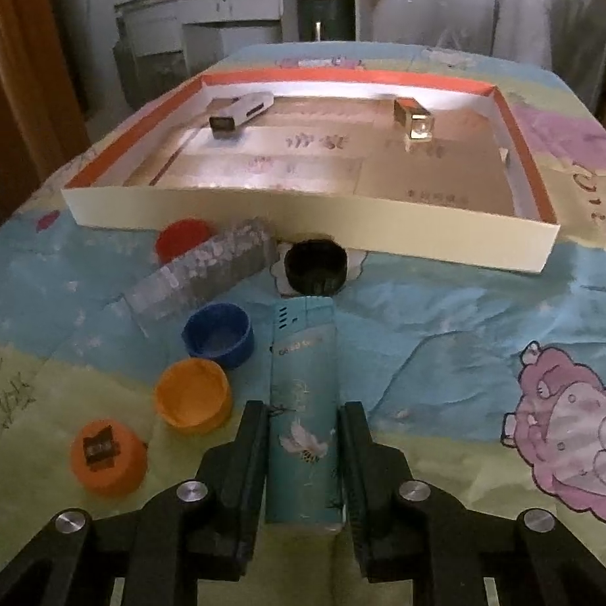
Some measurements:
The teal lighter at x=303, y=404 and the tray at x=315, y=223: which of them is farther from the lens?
tray
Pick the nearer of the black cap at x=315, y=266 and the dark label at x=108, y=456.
dark label
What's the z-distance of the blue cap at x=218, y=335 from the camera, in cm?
17.6
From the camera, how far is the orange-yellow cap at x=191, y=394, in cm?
15.3
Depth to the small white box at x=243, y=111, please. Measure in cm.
32.2
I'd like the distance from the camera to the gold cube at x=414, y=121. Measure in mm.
279
